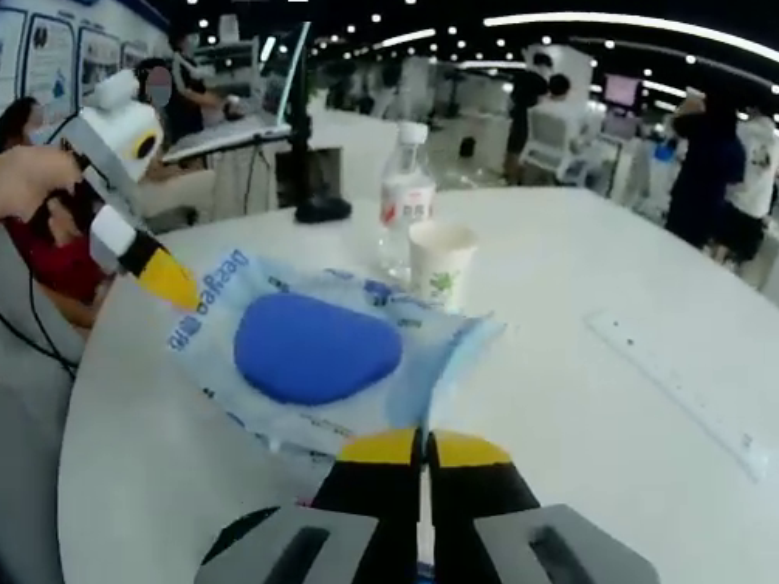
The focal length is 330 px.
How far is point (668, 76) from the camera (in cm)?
324.1
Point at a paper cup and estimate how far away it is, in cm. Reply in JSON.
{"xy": [442, 247], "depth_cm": 31.2}
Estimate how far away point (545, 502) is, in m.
0.17
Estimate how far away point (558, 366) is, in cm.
28.6
